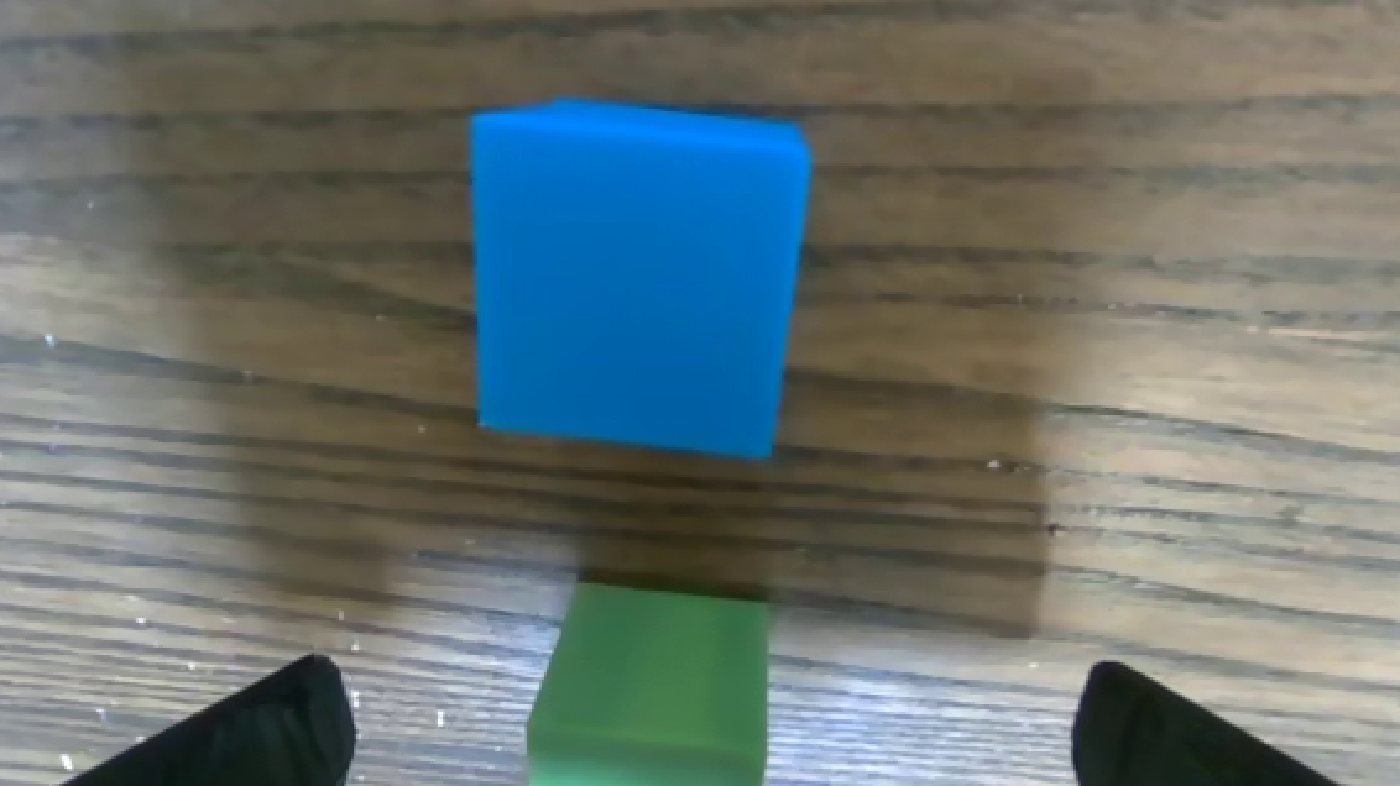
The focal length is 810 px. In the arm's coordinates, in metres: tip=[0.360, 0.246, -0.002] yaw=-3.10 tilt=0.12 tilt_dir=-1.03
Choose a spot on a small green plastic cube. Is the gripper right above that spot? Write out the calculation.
Small green plastic cube: pixel (654, 727)
Where the gripper would land: (708, 701)
Offset right in the picture ~ -0.005 m
Offset up in the picture ~ 0.004 m
Picture right, in the arm's axes = (cos(yaw), sin(yaw)) = (cos(-3.10), sin(-3.10)) = (-0.999, -0.042)
Picture up, in the arm's axes = (-sin(yaw), cos(yaw)) = (0.042, -0.999)
Move = offset right * picture right + offset up * picture up = -0.005 * (-0.999, -0.042) + 0.004 * (0.042, -0.999) = (0.005, -0.004) m
Goal = tip + move = (0.360, 0.246) + (0.005, -0.004) = (0.365, 0.242) m
Length of the move = sqrt(0.005**2 + (-0.004)**2) = 0.006 m
Lined up (within 0.02 m)? 0.006 < 0.02, so yes
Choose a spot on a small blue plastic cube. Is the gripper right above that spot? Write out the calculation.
Small blue plastic cube: pixel (639, 275)
Where the gripper would land: (708, 701)
Offset right in the picture ~ -0.006 m
Offset up in the picture ~ 0.054 m
Picture right, in the arm's axes = (cos(yaw), sin(yaw)) = (cos(-3.10), sin(-3.10)) = (-0.999, -0.042)
Picture up, in the arm's axes = (-sin(yaw), cos(yaw)) = (0.042, -0.999)
Move = offset right * picture right + offset up * picture up = -0.006 * (-0.999, -0.042) + 0.054 * (0.042, -0.999) = (0.008, -0.054) m
Goal = tip + move = (0.360, 0.246) + (0.008, -0.054) = (0.368, 0.192) m
Length of the move = sqrt(0.008**2 + (-0.054)**2) = 0.055 m
Lined up (within 0.02 m)? 0.055 >= 0.02, so no
